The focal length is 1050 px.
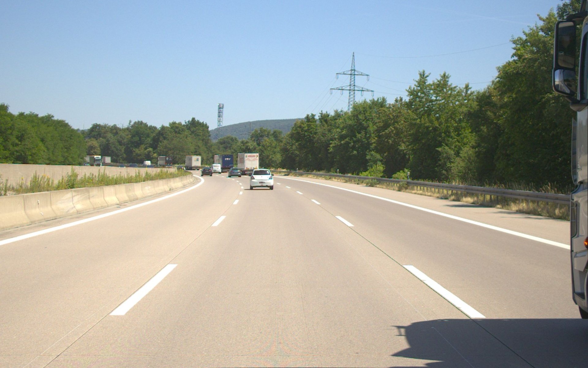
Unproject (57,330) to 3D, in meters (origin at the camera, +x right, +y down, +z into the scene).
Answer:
(-2.28, 1.45, 10.21)

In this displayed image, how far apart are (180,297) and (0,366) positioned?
4.62 meters

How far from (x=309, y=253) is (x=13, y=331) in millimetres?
10133

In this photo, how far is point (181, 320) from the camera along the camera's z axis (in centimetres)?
1078

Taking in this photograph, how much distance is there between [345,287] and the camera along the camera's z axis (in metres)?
13.9

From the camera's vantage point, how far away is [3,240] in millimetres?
22786

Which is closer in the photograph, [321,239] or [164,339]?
[164,339]

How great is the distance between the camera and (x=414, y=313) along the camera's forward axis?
11431 millimetres

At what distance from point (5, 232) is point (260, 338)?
673 inches

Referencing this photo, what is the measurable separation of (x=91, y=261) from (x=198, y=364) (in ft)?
31.5

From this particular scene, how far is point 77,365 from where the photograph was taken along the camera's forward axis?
818 centimetres

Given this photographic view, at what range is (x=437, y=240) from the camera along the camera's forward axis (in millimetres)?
23274

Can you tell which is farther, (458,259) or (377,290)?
(458,259)

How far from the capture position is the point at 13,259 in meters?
18.0

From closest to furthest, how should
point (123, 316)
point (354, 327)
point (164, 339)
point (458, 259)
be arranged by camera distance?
point (164, 339)
point (354, 327)
point (123, 316)
point (458, 259)

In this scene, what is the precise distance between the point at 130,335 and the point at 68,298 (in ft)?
9.84

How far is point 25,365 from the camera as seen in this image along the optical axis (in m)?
8.29

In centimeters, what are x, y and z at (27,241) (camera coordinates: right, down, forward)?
(-567, 130, 2247)

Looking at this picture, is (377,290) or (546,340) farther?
(377,290)

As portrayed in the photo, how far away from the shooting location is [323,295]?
13.0 meters

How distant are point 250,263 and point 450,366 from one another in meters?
9.32

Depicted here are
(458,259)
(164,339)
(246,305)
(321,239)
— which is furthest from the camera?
(321,239)

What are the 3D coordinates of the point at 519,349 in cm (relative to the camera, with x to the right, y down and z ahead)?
(198, 146, 913)
